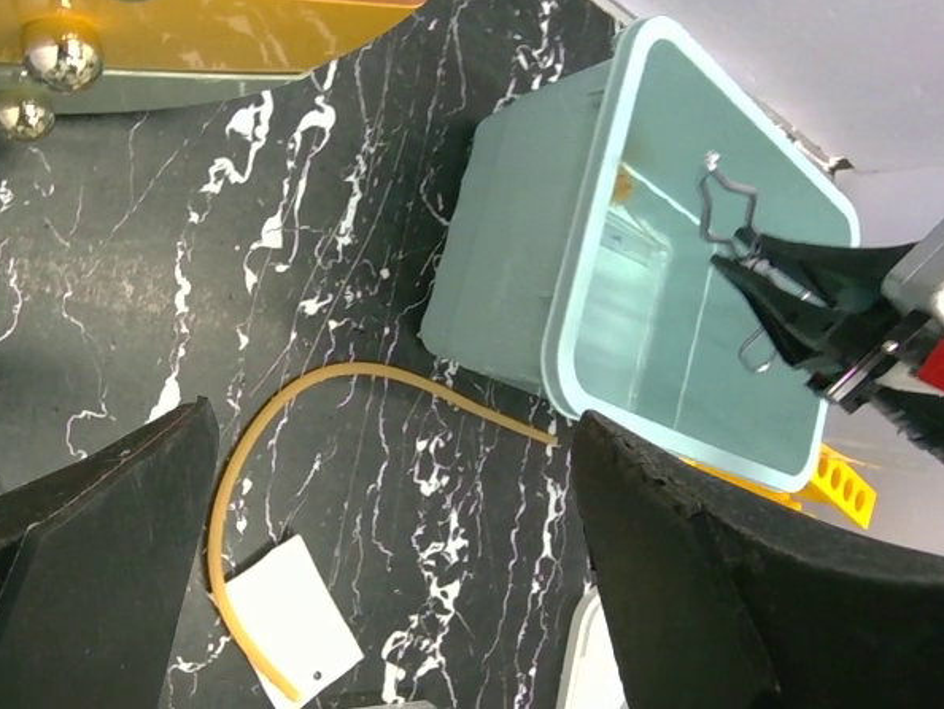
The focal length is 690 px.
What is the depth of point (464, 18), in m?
0.460
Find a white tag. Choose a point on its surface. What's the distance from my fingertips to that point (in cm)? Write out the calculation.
Where the fingertips would meet: at (388, 416), depth ~ 14.9 cm
White tag: at (291, 620), depth ~ 40.6 cm
Ahead = object depth - fingertip depth = 40.6 - 14.9 = 25.7 cm
Right of the fingertips ~ -6.1 cm
Down from the fingertips ~ 15.2 cm
Distance = sqrt(ahead**2 + right**2 + down**2) = sqrt(25.7**2 + (-6.1)**2 + 15.2**2) = 30.5 cm
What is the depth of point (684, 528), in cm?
9.0
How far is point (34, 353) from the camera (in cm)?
32.2
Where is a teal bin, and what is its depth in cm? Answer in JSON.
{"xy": [591, 248], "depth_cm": 32.9}
